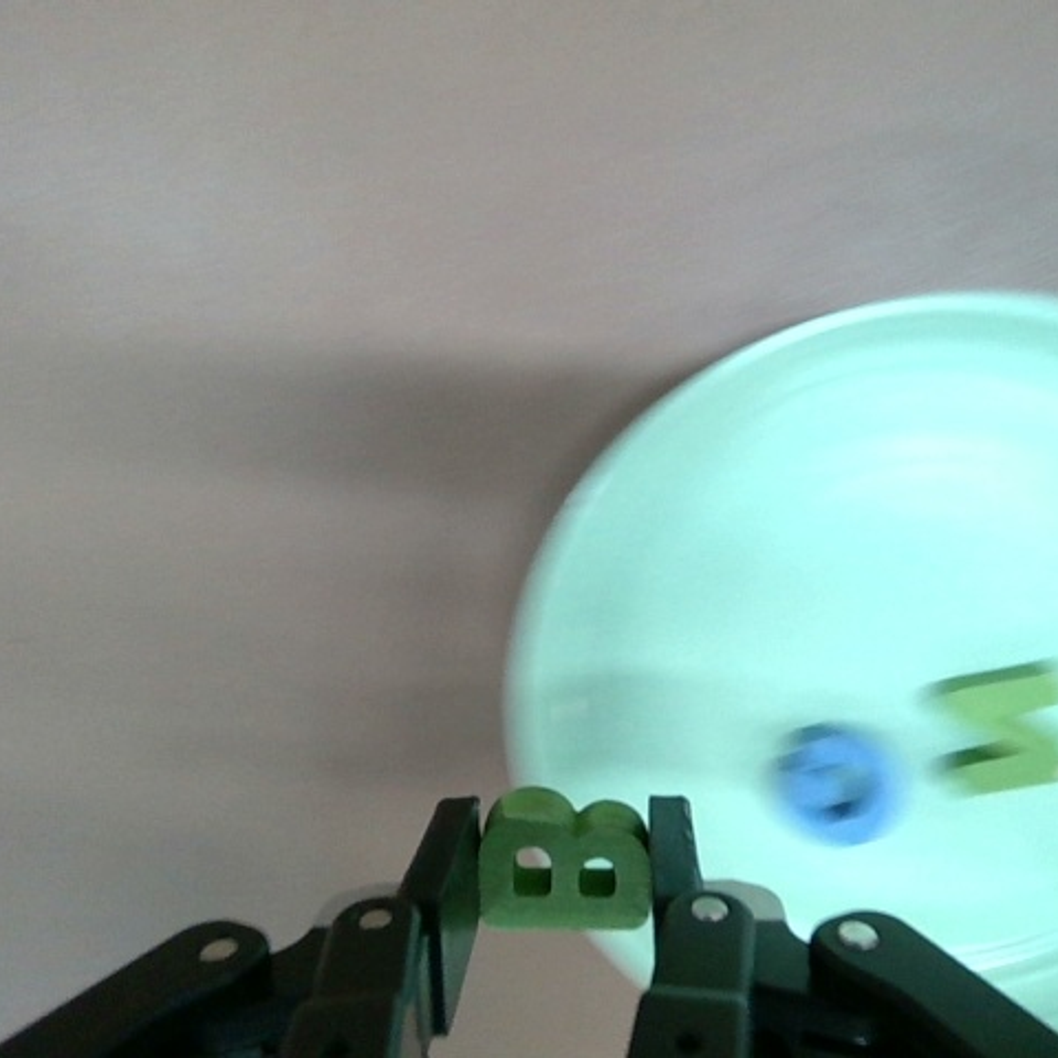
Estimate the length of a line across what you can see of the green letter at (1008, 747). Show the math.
Physical span ≈ 3.1 cm
Opposite edges: (999, 668), (1013, 791)
Span in the image = √((1013 − 999)² + (791 − 668)²) = 124 px
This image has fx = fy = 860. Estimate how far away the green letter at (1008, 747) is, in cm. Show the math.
Depth = focal length × physical span / span in the image = 860 × 3.1 / 124 = 21.5 cm
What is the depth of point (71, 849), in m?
0.26
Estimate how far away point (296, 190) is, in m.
0.21
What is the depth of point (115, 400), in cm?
23.2
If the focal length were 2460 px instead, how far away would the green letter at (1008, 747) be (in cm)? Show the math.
Depth = focal length × physical span / span in the image = 2460 × 3.1 / 124 = 61.5 cm
